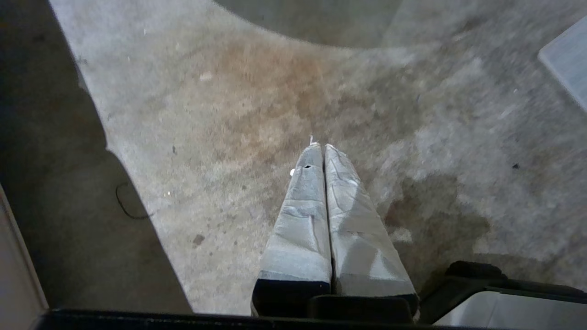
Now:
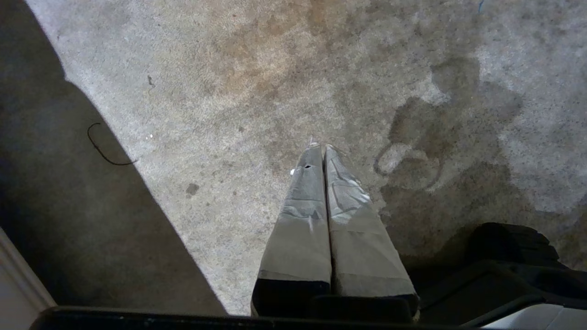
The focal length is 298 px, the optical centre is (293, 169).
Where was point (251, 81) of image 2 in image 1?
[254, 150]
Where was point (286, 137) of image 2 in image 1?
[281, 193]
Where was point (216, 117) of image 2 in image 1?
[224, 178]
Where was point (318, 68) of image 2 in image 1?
[305, 141]
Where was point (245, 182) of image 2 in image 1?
[245, 232]
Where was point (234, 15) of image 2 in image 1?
[243, 104]
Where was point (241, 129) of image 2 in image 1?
[244, 187]
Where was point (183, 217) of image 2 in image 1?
[187, 266]
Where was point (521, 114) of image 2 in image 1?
[461, 174]
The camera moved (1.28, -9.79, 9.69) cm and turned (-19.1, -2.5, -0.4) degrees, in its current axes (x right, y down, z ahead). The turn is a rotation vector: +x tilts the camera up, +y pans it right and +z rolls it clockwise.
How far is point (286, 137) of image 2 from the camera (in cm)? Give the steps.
Same point in image 1: (281, 193)
Lens distortion: small
Without the rotation = (281, 193) rotated by (19.1, 2.5, 0.4) degrees = (294, 92)
Disparity in y = 92 - 137 = -45 px
Pixels from centre = 92 - 169 = -77 px
Depth = (focal length · move down - pixels from centre · move ahead) / disparity = (298 · (-9.79) - (-77) · 9.69) / (-45) = (-2917.42 - (-746.13)) / (-45) = -2171.29 / (-45) = 48.3 cm
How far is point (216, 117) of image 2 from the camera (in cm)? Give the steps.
Same point in image 1: (224, 178)
Lens distortion: small
Without the rotation = (224, 178) rotated by (19.1, 2.5, 0.4) degrees = (235, 76)
Disparity in y = 76 - 117 = -41 px
Pixels from centre = 76 - 169 = -93 px
Depth = (focal length · move down - pixels from centre · move ahead) / disparity = (298 · (-9.79) - (-93) · 9.69) / (-41) = (-2917.42 - (-901.17)) / (-41) = -2016.25 / (-41) = 49.2 cm
